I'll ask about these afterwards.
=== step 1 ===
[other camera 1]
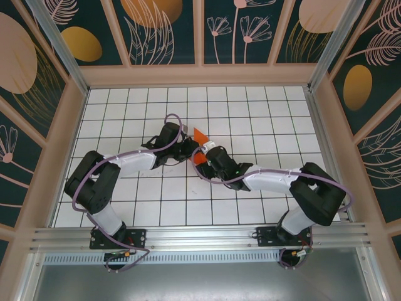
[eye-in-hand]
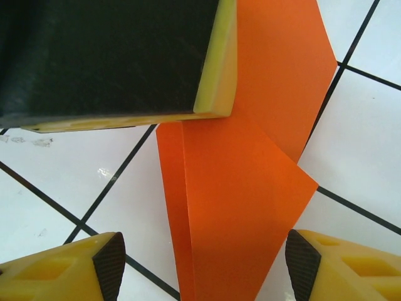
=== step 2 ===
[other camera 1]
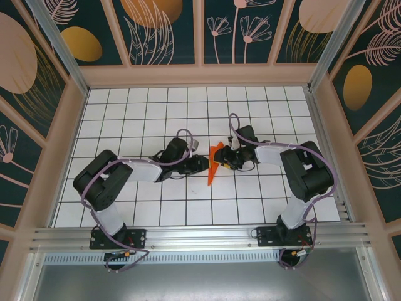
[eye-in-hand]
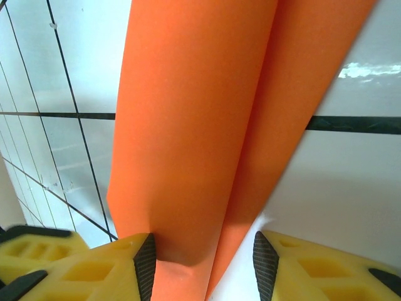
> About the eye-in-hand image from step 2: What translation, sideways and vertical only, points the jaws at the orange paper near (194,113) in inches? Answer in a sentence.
To face the orange paper near (194,113) head-on, the hand should translate 0.1 in to the left and 2.0 in up.
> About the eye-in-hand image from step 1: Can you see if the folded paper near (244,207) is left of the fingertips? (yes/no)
No.
